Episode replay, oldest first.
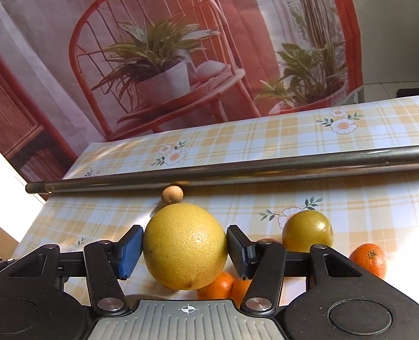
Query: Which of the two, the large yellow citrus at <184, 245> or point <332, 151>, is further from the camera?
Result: Point <332, 151>
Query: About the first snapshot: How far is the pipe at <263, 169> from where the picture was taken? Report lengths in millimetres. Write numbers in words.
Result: Two hundred seventy-nine millimetres
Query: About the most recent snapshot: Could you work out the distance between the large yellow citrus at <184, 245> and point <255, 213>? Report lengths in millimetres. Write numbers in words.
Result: One hundred sixty-six millimetres
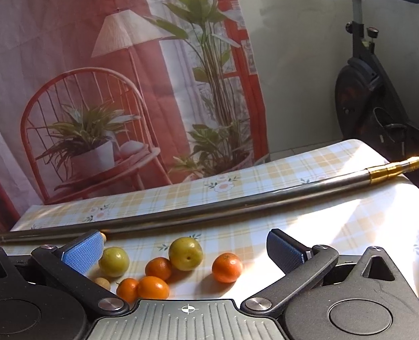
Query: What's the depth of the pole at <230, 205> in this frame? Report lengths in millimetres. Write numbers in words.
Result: Three hundred ninety-one millimetres
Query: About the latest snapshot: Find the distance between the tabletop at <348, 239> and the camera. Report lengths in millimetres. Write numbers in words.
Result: Two hundred ninety-six millimetres
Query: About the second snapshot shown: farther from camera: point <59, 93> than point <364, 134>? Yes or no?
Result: No
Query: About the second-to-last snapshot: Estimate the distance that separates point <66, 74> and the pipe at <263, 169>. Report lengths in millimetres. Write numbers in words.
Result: Five hundred thirty millimetres
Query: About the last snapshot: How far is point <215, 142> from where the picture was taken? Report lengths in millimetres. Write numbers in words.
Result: Nine hundred sixty-one millimetres
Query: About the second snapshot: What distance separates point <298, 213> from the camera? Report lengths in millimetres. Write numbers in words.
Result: Three hundred seventy-one millimetres
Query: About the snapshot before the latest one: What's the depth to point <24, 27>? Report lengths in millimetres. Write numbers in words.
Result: Four hundred three millimetres
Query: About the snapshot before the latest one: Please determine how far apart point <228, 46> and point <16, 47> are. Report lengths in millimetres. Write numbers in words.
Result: Five hundred fifty-two millimetres
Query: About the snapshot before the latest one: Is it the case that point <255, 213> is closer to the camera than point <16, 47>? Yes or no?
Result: Yes
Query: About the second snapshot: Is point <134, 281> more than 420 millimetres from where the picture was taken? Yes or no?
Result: No
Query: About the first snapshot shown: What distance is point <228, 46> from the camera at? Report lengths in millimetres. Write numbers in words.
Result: Six hundred fifteen millimetres
